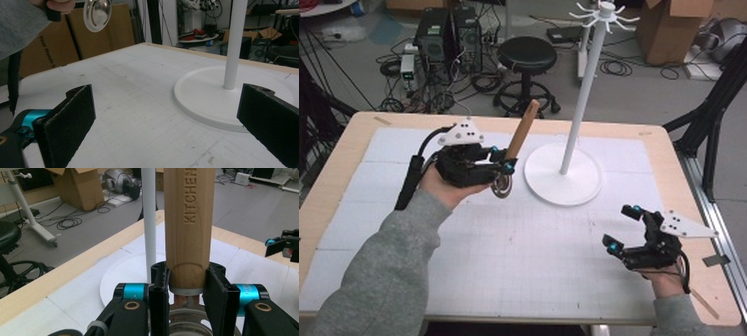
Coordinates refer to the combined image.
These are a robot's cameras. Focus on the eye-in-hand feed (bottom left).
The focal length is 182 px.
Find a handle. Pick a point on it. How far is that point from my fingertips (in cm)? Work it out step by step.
Where the fingertips would meet: at (184, 280), depth ~ 11.4 cm
Handle: at (186, 222), depth ~ 8.3 cm
Ahead = object depth - fingertip depth = 8.3 - 11.4 = -3.1 cm
Right of the fingertips ~ -0.1 cm
Down from the fingertips ~ -2.9 cm
Distance = sqrt(ahead**2 + right**2 + down**2) = sqrt((-3.1)**2 + (-0.1)**2 + (-2.9)**2) = 4.2 cm
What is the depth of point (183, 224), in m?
0.083
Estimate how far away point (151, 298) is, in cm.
7.4
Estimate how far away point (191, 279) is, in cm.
9.4
